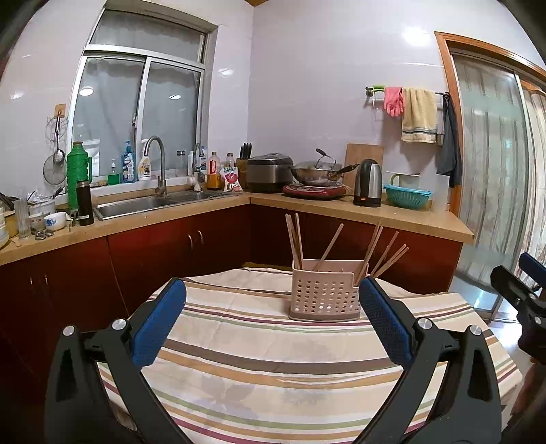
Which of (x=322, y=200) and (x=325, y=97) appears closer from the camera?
(x=322, y=200)

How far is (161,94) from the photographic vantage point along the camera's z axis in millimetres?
1264

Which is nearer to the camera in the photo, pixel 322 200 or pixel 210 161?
pixel 322 200

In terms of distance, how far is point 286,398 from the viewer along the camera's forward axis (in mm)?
266

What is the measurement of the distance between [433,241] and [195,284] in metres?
0.885

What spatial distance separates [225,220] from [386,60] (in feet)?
4.978

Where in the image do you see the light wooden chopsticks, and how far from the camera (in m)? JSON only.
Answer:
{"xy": [300, 240], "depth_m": 0.479}

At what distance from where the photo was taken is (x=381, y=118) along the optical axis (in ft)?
3.739

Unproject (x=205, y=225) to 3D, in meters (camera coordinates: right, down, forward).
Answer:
(-0.318, 0.025, 0.954)

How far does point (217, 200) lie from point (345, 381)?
91.0cm

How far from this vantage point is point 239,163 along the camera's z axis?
147.2 cm

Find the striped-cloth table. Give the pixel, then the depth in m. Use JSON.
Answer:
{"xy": [239, 359], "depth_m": 0.353}

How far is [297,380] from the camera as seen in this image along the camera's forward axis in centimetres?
30.4

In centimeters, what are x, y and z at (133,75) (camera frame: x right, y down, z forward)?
(-102.0, -106.1, 100.3)

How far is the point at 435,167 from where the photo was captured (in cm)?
99.4

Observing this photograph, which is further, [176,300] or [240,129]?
[240,129]

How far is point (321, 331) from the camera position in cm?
43.5

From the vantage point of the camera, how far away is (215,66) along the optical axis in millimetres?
1378

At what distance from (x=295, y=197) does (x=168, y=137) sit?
1.104 m
